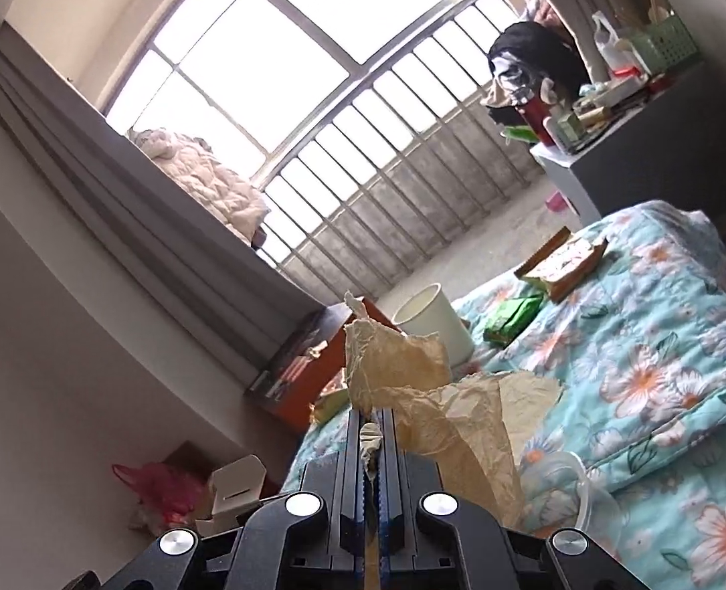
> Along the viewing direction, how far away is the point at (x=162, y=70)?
2.32 m.
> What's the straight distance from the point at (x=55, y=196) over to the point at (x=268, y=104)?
1.45 m.
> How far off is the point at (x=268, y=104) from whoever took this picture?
2.35 m.
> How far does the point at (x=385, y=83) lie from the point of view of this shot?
2.12 m.
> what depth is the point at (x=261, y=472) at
0.27 m.
